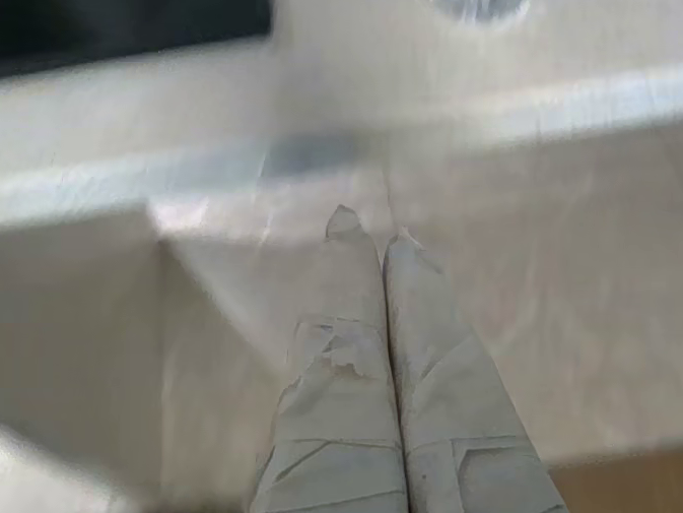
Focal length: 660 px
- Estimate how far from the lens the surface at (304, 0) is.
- 16.3 in
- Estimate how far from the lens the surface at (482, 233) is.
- 50.1 in
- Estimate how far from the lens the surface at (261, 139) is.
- 14.0 in
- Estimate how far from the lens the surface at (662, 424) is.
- 43.1 in
